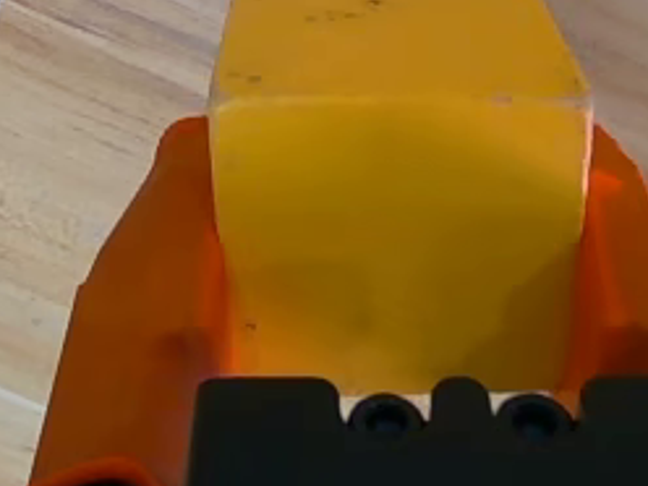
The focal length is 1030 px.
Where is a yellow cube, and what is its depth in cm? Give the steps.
Pixel: (401, 113)
Edge pixels: (215, 184), (583, 184)
Span in the image = 583 - 215 = 368 px
Actual span ≈ 4.2 cm
Distance from the camera = focal length · actual span / span in the image = 1030 · 4.2 / 368 = 11.8 cm
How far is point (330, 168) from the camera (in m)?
0.12
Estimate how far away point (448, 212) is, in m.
0.12
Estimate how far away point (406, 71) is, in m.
0.12
